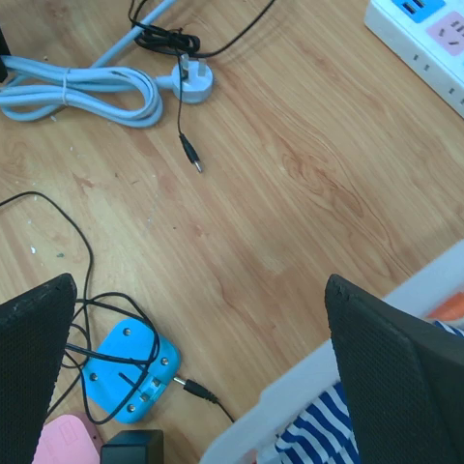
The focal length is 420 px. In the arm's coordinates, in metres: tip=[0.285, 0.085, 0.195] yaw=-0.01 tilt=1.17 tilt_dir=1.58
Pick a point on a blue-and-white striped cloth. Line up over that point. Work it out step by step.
Blue-and-white striped cloth: pixel (317, 440)
Where the gripper would land: (217, 326)
Error right in the picture: about 0.058 m
Error up in the picture: about -0.068 m
Picture right, in the arm's axes = (cos(yaw), sin(yaw)) = (cos(-0.01), sin(-0.01)) = (1.000, -0.010)
Picture up, in the arm's axes = (-sin(yaw), cos(yaw)) = (0.010, 1.000)
Move = error right * picture right + error up * picture up = 0.058 * (1.000, -0.010) + (-0.068) * (0.010, 1.000) = (0.057, -0.069) m
Goal = tip + move = (0.285, 0.085) + (0.057, -0.069) = (0.342, 0.016) m
Distance to move = sqrt(0.057^2 + (-0.069)^2) = 0.089 m
Lined up to begin with (within 0.02 m)? 0.089 >= 0.02, so no
